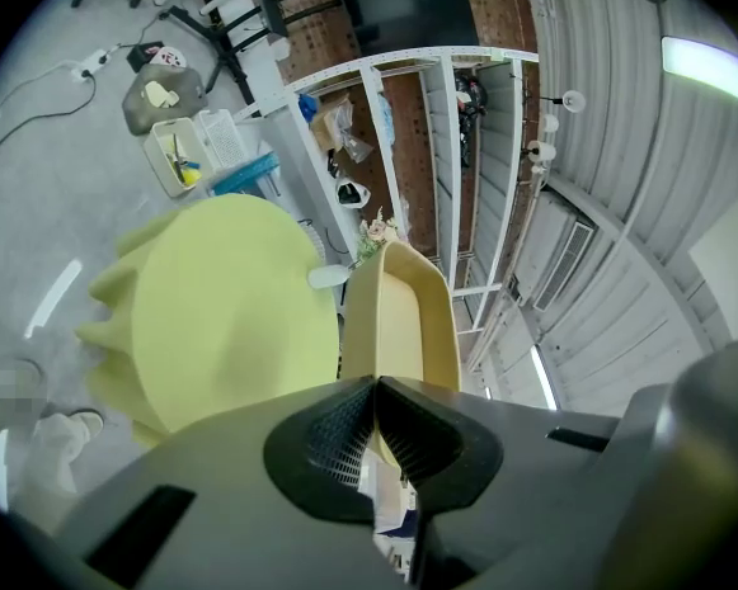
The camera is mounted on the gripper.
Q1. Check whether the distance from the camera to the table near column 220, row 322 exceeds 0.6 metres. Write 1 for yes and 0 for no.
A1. 0

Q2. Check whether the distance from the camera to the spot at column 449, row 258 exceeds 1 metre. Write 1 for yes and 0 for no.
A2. 1

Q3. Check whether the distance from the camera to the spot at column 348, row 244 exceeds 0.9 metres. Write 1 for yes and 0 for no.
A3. 1

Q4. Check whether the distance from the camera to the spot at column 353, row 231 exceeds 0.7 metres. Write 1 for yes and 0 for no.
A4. 1

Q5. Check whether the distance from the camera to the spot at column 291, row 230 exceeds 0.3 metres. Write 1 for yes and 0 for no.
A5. 1

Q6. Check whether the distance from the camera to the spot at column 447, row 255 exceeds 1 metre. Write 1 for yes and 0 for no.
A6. 1

